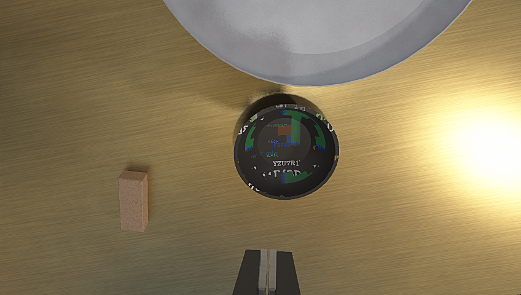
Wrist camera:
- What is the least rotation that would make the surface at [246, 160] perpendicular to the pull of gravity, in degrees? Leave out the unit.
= 56
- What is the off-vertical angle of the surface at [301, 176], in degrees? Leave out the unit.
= 39
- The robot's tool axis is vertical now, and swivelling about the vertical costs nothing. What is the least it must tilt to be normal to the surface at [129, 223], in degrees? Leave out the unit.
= 0
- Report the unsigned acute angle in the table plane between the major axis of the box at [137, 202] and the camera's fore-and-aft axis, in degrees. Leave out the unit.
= 8
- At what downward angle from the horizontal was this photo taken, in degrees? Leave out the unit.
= 66
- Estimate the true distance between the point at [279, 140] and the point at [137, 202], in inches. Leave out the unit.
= 5.8
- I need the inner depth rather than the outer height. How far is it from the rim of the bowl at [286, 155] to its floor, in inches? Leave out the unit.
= 1.0
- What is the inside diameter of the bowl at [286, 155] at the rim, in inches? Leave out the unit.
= 3.3
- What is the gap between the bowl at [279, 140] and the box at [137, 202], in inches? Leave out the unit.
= 3.6
